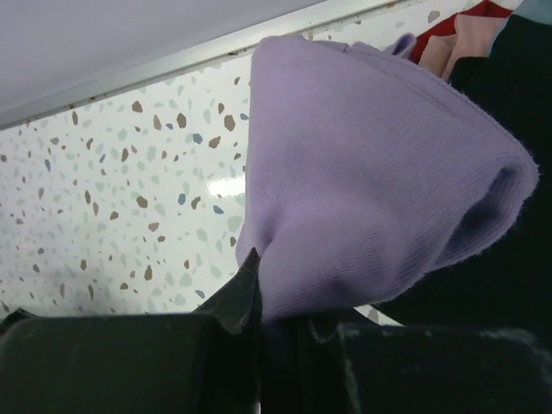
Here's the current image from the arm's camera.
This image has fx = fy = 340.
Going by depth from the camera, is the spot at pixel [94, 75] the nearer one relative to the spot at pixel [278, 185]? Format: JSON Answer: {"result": false}
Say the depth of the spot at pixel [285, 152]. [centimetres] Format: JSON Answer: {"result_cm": 11.1}
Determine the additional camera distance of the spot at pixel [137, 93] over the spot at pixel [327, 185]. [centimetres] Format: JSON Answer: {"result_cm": 34.8}
